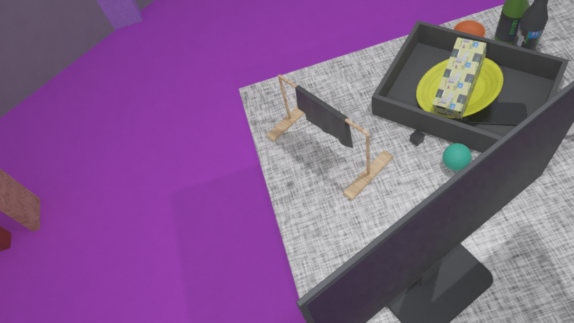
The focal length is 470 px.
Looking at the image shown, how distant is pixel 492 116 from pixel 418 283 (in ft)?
1.604

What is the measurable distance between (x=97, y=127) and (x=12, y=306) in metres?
0.993

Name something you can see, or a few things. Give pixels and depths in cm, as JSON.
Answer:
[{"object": "phone", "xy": [500, 114], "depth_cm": 121.5}, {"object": "ball", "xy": [457, 156], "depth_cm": 111.5}, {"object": "monitor", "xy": [441, 234], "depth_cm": 76.2}, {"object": "box", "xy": [459, 77], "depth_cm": 113.8}]

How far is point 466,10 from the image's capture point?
8.758 feet

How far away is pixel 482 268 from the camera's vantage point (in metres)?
1.025

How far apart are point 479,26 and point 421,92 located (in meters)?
0.292

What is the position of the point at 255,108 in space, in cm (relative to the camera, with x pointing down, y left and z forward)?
(-15.2, 8.9, 136.5)

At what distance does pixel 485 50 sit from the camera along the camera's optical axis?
3.790 ft

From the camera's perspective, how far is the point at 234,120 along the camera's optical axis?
8.269ft

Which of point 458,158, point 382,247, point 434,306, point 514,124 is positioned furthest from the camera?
point 514,124

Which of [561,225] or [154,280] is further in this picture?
[154,280]

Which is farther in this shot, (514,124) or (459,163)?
(514,124)

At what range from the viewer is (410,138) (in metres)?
1.217

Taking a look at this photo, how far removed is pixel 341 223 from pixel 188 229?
49.19 inches

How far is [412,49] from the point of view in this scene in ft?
4.510

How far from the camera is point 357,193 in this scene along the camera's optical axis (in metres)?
1.165

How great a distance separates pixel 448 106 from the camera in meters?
1.133

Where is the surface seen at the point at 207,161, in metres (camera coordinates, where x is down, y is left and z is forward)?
(-0.002, 0.402, 2.410)
